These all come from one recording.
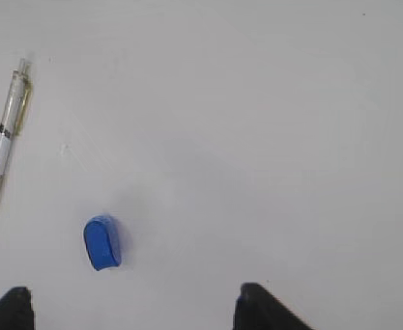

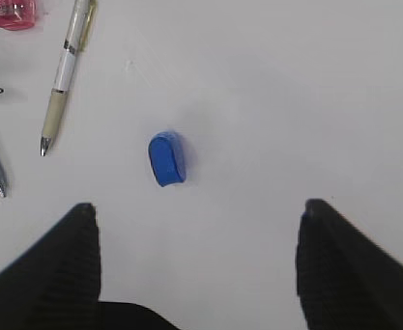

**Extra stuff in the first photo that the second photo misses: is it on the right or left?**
right

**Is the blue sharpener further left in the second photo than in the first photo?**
no

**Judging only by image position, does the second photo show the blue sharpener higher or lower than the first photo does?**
higher

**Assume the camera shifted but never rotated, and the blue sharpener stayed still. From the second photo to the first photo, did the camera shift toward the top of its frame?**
yes

